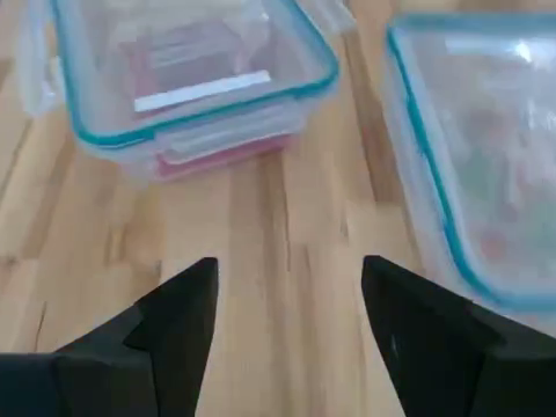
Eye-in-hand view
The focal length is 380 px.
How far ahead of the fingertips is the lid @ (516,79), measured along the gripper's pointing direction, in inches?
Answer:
About 8.5 inches.
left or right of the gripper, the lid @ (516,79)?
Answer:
Right.
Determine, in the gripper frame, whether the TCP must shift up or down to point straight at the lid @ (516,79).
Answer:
Up.
